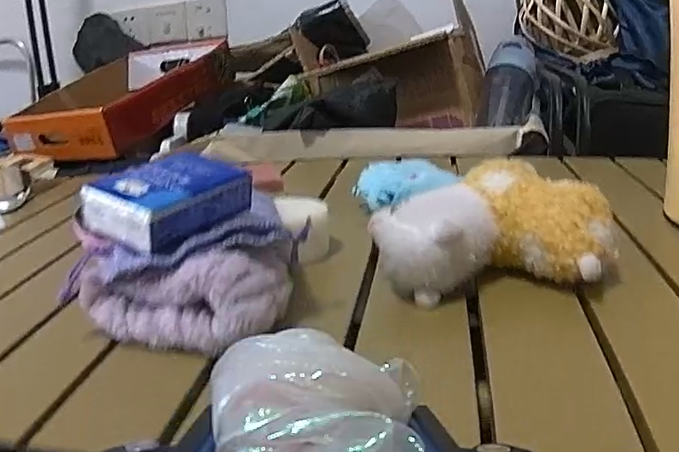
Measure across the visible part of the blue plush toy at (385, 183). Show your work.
Real span ≈ 6.4 cm
Edge pixels: (356, 195), (433, 165)
Span in the image = √((433 - 356)² + (195 - 165)²) = 83 px
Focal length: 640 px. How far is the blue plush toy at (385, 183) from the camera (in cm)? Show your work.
Depth = focal length × real span / span in the image = 640 × 6.4 / 83 = 49.3 cm
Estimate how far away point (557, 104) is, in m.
0.663
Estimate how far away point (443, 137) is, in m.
0.724
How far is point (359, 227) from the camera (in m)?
0.472
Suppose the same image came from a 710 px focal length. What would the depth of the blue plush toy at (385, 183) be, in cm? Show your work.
Depth = focal length × real span / span in the image = 710 × 6.4 / 83 = 54.7 cm
